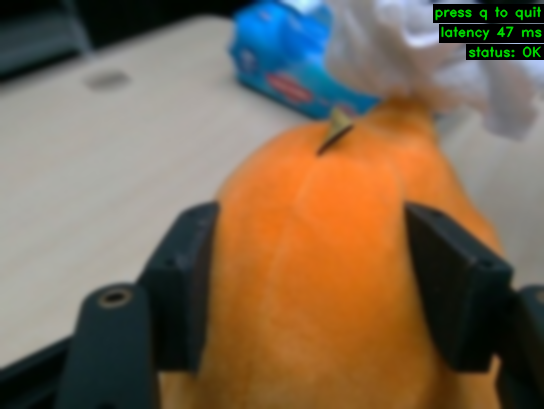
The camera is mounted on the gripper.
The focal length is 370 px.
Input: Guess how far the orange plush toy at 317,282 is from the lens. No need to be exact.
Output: 8 centimetres
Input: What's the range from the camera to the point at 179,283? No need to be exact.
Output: 7 centimetres
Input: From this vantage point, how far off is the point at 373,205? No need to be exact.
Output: 10 centimetres
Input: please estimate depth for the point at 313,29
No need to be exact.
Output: 32 centimetres
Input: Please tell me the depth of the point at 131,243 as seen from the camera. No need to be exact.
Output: 24 centimetres
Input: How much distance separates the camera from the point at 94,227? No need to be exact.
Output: 25 centimetres
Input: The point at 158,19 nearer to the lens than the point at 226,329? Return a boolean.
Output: False
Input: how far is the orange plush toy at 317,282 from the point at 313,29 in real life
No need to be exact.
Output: 30 centimetres
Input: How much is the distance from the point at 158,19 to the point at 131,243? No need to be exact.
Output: 141 centimetres
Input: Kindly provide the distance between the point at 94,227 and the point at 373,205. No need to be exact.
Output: 21 centimetres
